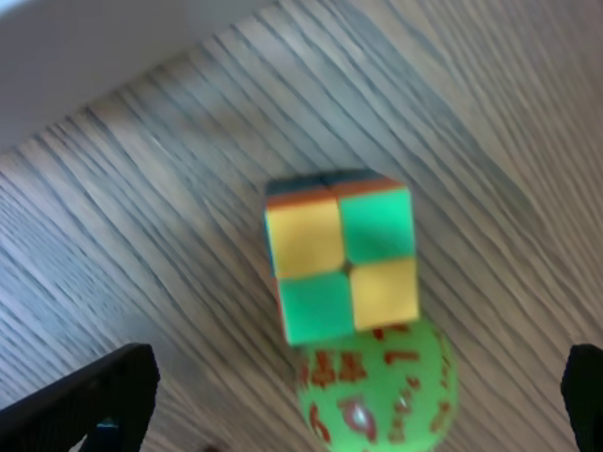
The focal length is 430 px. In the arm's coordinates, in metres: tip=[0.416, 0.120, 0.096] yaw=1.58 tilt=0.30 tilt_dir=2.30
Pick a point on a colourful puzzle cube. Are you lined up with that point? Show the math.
Colourful puzzle cube: pixel (337, 213)
Going straight down, the gripper lands at: (317, 278)
Gap right in the picture: about 0.007 m
Gap up in the picture: about 0.023 m
Picture right, in the arm's axes = (cos(yaw), sin(yaw)) = (cos(1.58), sin(1.58)) = (-0.009, 1.000)
Picture up, in the arm's axes = (-sin(yaw), cos(yaw)) = (-1.000, -0.009)
Move = gap right * picture right + gap up * picture up = 0.007 * (-0.009, 1.000) + 0.023 * (-1.000, -0.009) = (-0.023, 0.007) m
Target = tip + move = (0.416, 0.120) + (-0.023, 0.007) = (0.393, 0.127) m
Distance to move = sqrt((-0.023)^2 + 0.007^2) = 0.024 m
Lined up (within 0.02 m)? 0.024 >= 0.02, so no
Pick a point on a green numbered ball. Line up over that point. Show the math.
Green numbered ball: pixel (378, 374)
Going straight down, the gripper lands at: (317, 278)
Gap right in the picture: about 0.020 m
Gap up in the picture: about -0.033 m
Picture right, in the arm's axes = (cos(yaw), sin(yaw)) = (cos(1.58), sin(1.58)) = (-0.009, 1.000)
Picture up, in the arm's axes = (-sin(yaw), cos(yaw)) = (-1.000, -0.009)
Move = gap right * picture right + gap up * picture up = 0.020 * (-0.009, 1.000) + (-0.033) * (-1.000, -0.009) = (0.033, 0.020) m
Target = tip + move = (0.416, 0.120) + (0.033, 0.020) = (0.449, 0.140) m
Distance to move = sqrt(0.033^2 + 0.020^2) = 0.039 m
Lined up before the move (within 0.02 m)? 0.039 >= 0.02, so no
